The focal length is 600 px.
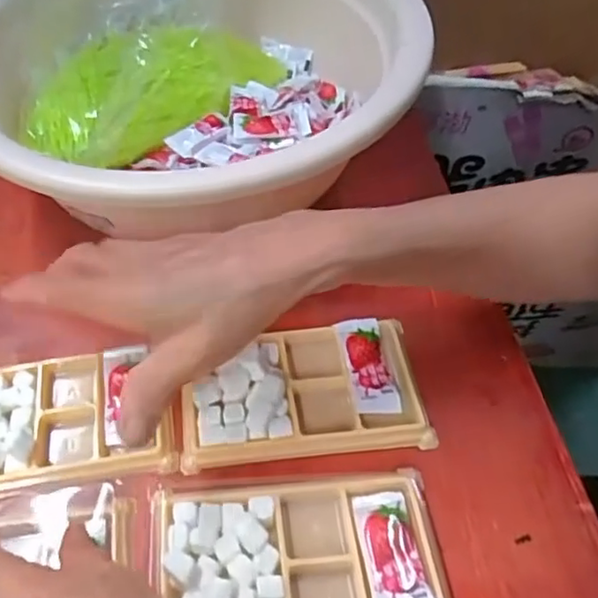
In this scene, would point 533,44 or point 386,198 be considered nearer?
point 386,198

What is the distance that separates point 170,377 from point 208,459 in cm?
8.8

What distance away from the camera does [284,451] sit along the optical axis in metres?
0.336

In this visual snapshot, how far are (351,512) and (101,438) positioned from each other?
138 millimetres

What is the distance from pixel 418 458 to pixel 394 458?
12 mm

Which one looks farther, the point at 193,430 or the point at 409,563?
the point at 193,430

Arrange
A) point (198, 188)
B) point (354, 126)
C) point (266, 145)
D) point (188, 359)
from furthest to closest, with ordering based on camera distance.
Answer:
1. point (266, 145)
2. point (354, 126)
3. point (198, 188)
4. point (188, 359)

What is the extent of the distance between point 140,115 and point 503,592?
35.9 centimetres

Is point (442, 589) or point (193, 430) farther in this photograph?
point (193, 430)

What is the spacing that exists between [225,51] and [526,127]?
371mm

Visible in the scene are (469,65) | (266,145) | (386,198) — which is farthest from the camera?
(469,65)

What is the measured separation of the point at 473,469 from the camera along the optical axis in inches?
13.47

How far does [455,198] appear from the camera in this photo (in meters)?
0.314

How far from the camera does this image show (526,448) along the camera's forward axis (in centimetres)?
34.7

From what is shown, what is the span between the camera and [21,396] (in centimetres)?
34.2

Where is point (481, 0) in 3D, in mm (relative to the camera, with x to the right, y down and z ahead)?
(295, -486, 963)

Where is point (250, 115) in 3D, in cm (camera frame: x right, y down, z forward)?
(-3.7, -14.0, 44.1)

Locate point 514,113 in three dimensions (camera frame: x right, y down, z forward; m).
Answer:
(0.232, -0.204, 0.667)

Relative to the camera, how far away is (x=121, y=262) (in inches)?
10.85

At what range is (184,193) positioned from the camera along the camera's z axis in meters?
0.293

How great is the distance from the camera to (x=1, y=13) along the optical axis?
1.246 feet

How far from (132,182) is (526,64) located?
95.6 cm

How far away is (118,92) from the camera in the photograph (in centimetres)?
43.4
